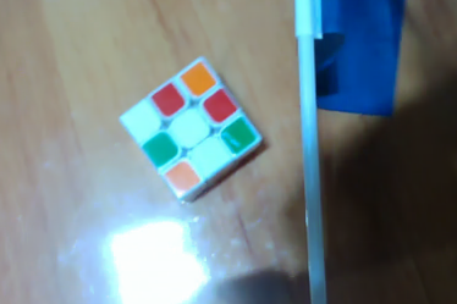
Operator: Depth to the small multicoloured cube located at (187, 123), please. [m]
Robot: approximately 0.291 m
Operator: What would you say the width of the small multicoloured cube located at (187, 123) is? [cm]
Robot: approximately 5.4 cm
